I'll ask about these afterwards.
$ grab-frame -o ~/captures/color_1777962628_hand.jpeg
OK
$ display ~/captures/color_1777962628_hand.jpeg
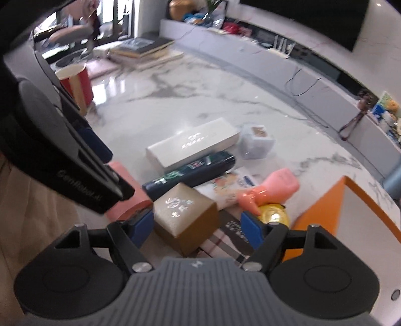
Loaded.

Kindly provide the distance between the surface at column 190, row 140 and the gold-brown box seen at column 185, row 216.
~14.5 cm.

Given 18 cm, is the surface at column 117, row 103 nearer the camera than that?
No.

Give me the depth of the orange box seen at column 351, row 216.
~19.0 cm.

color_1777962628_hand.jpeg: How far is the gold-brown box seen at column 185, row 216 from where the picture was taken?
~18.3 cm.

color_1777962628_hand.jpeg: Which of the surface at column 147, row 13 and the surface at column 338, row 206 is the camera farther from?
The surface at column 147, row 13.

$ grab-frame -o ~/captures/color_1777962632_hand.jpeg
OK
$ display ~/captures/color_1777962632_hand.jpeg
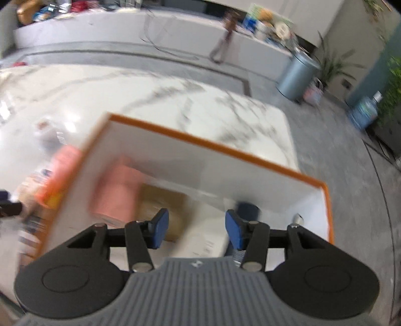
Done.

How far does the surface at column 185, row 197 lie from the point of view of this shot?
~24.2 cm.

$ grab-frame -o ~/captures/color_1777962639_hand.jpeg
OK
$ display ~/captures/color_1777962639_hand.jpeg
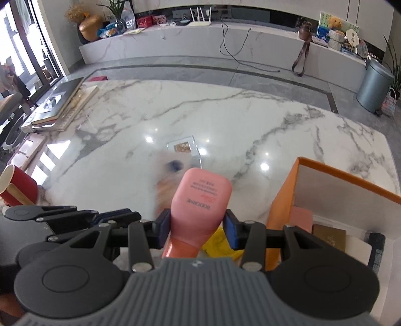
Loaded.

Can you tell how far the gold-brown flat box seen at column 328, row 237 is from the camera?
~19.3 cm.

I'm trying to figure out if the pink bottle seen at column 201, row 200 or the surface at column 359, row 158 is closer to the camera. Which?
The pink bottle seen at column 201, row 200.

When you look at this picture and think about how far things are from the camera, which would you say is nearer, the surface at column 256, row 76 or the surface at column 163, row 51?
The surface at column 256, row 76.

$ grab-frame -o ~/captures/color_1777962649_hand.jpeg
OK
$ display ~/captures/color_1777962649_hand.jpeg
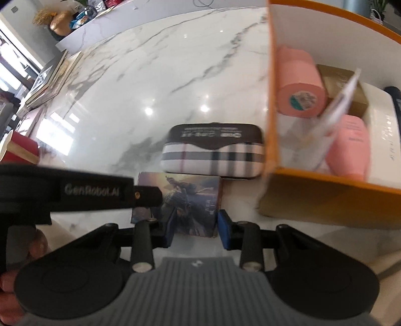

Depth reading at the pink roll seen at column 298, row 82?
~14.4 cm.

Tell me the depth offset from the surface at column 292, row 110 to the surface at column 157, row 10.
~106.1 cm.

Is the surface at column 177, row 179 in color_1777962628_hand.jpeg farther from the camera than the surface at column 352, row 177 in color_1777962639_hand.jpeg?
Yes.

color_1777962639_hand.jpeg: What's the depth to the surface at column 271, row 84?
~119.6 cm.

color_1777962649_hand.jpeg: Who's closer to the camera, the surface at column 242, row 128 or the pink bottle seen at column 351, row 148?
The pink bottle seen at column 351, row 148.

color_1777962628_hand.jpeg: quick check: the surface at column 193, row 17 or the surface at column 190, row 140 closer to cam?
The surface at column 190, row 140.

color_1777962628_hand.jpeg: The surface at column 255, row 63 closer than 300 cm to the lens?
Yes.

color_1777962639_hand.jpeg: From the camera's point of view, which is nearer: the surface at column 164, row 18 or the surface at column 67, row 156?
The surface at column 67, row 156.

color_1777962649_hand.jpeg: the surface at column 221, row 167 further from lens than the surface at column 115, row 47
No.

